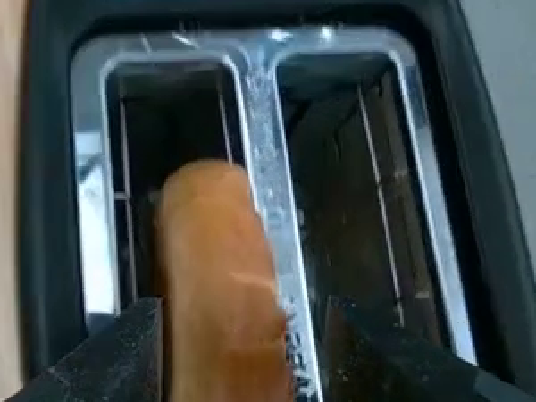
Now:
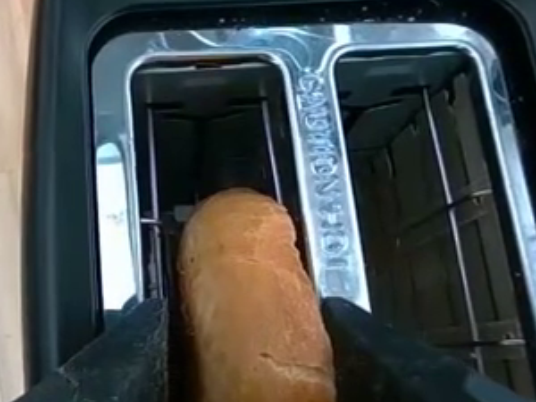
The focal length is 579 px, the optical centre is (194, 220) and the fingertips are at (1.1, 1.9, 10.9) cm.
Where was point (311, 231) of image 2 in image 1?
[256, 204]
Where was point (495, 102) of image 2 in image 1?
[412, 98]
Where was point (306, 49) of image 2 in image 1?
[253, 53]
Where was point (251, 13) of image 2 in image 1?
[205, 23]
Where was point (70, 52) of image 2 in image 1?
[53, 58]
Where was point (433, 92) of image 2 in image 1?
[366, 87]
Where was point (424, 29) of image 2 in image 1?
[352, 37]
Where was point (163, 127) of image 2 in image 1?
[134, 117]
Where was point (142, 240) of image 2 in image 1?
[116, 216]
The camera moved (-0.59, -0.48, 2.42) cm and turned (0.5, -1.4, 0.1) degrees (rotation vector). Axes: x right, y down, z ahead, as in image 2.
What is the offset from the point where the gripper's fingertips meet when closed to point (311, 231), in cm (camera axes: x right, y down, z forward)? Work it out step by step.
Match in image 1: (256, 204)
Lens distortion: small
With the camera's turn undone = (256, 204) rotated by (-0.5, 1.4, -0.1) degrees = (270, 209)
Disparity in x = 270 − 311 = -41 px
Pixels from centre = 270 − 194 = 76 px
Depth = (focal length × move right − pixels from centre × move ahead) ÷ disparity = (579 × (-0.59) − 76 × 2.42) ÷ (-41) = (-341.61 − 183.92) ÷ (-41) = -525.53 ÷ (-41) = 12.8 cm
Right of the camera = (x − centre x) × depth ÷ focal length = (311 − 194) × 12.8 ÷ 579 = 2.6 cm
Down from the camera = (y − centre y) × depth ÷ focal length = (231 − 220) × 12.8 ÷ 579 = 0.2 cm
From the fingertips = (right, down, depth) − fingertips = (2.6, 0.2, 12.8) − (1.1, 1.9, 10.9) = (1.5, -1.7, 1.9) cm
Would the fingertips close on that exact spot? no
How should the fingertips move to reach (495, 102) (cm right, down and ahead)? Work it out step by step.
Match in image 1: (412, 98)
Lens distortion: small
With the camera's turn undone = (412, 98) rotated by (-0.5, 1.4, -0.1) degrees = (428, 102)
Disparity in x = 428 − 495 = -67 px
Pixels from centre = 428 − 194 = 234 px
Depth = (focal length × move right − pixels from centre × move ahead) ÷ disparity = (579 × (-0.59) − 234 × 2.42) ÷ (-67) = (-341.61 − 566.28) ÷ (-67) = -907.89 ÷ (-67) = 13.6 cm
Right of the camera = (x − centre x) × depth ÷ focal length = (495 − 194) × 13.6 ÷ 579 = 7.1 cm
Down from the camera = (y − centre y) × depth ÷ focal length = (102 − 220) × 13.6 ÷ 579 = -2.8 cm
From the fingertips = (right, down, depth) − fingertips = (7.1, -2.8, 13.6) − (1.1, 1.9, 10.9) = (6.0, -4.7, 2.7) cm
Would the fingertips close on that exact spot? no
